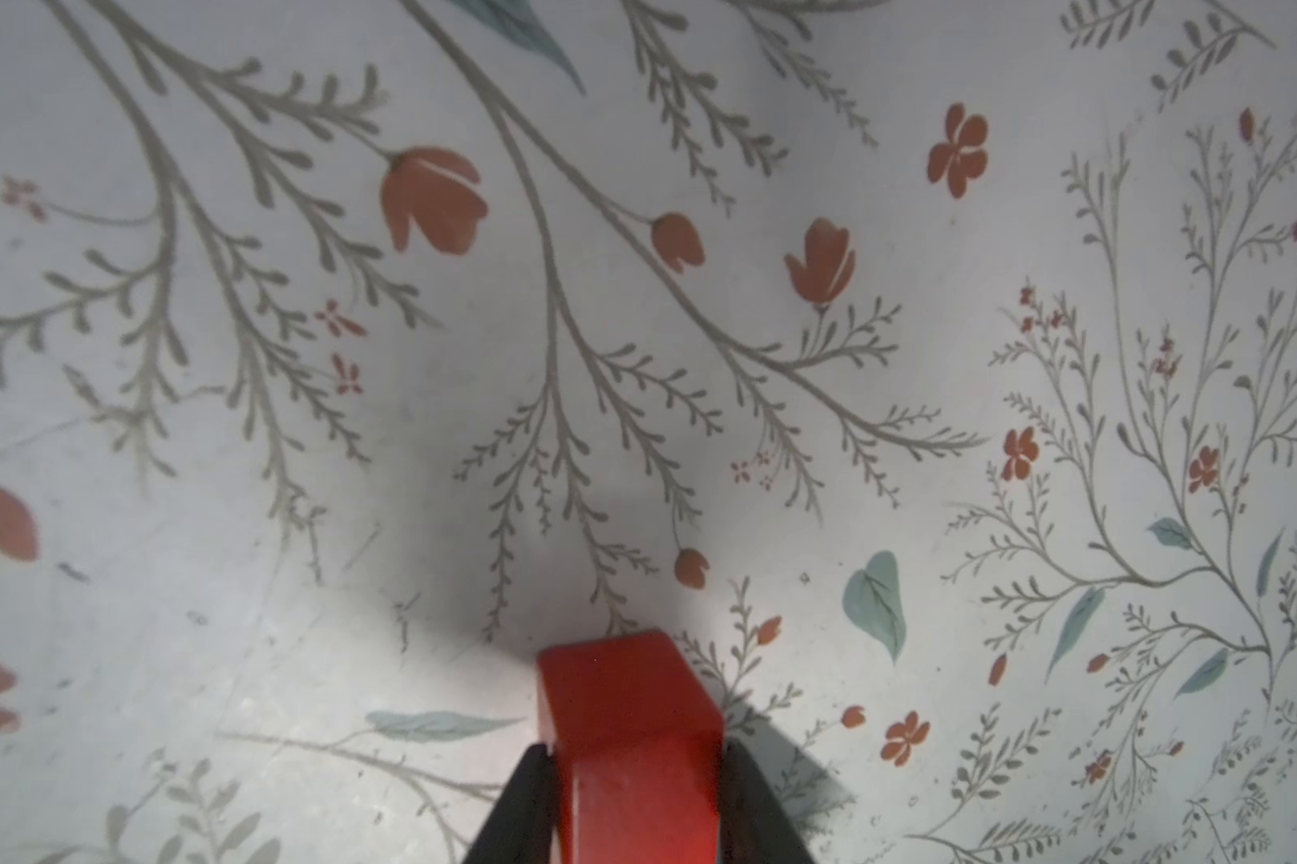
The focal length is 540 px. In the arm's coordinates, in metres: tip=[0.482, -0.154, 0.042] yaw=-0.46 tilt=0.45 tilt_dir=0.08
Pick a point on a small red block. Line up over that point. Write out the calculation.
Small red block: at (630, 720)
Going straight down, the gripper lands at: (633, 769)
Error right in the picture: about -0.001 m
Error up in the picture: about 0.012 m
Picture right, in the arm's axes = (cos(yaw), sin(yaw)) = (cos(-0.46), sin(-0.46)) = (0.896, -0.444)
Picture up, in the arm's axes = (-sin(yaw), cos(yaw)) = (0.444, 0.896)
Move = error right * picture right + error up * picture up = -0.001 * (0.896, -0.444) + 0.012 * (0.444, 0.896) = (0.004, 0.011) m
Target = tip + move = (0.482, -0.154) + (0.004, 0.011) = (0.486, -0.143) m
Length of the move = sqrt(0.004^2 + 0.011^2) = 0.012 m
Already lined up (within 0.02 m)? 0.012 < 0.02, so yes
